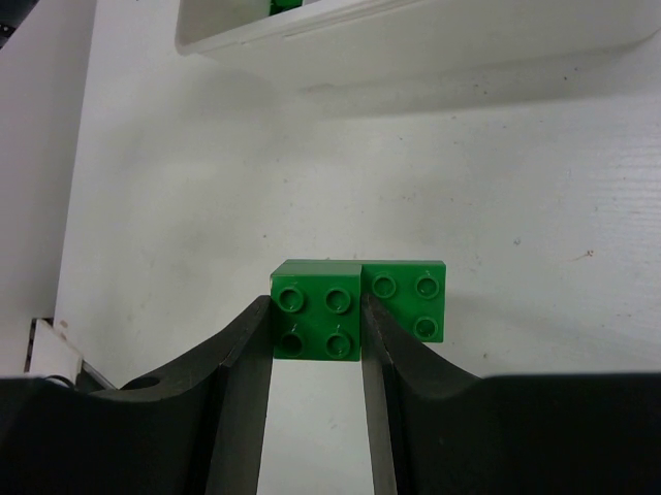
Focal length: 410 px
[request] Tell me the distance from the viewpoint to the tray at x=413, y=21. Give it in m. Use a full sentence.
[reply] The tray at x=413, y=21 appears at a camera distance of 0.184 m.
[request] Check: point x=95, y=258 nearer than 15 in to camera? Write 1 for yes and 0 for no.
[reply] 0
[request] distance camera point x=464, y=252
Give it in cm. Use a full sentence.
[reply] The range from the camera to point x=464, y=252 is 23.2 cm.
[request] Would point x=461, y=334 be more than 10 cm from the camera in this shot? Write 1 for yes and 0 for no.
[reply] 1
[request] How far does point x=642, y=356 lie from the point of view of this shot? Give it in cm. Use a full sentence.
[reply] The camera is separated from point x=642, y=356 by 17.9 cm.
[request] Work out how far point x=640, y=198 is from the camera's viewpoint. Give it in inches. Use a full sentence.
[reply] The depth of point x=640, y=198 is 7.2 in.
